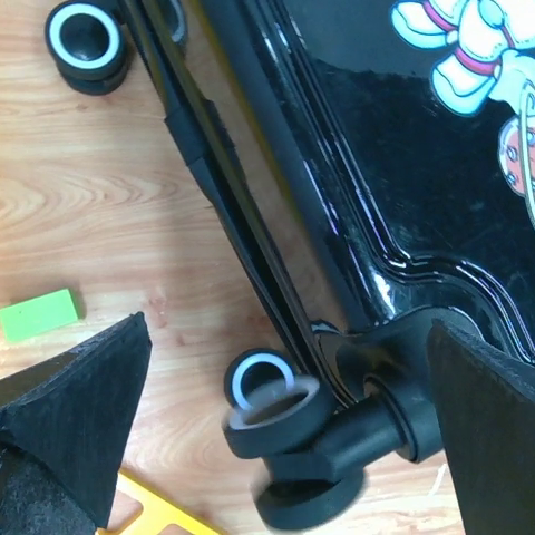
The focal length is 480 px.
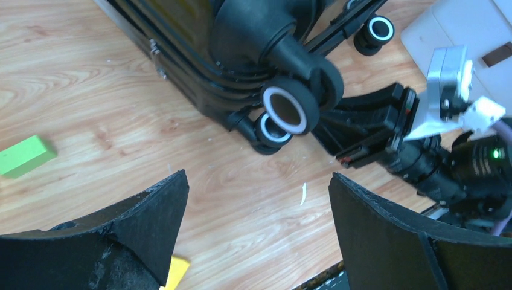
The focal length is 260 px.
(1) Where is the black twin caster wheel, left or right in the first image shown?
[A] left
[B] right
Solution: [A]
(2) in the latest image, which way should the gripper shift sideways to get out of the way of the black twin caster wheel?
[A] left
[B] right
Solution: [A]
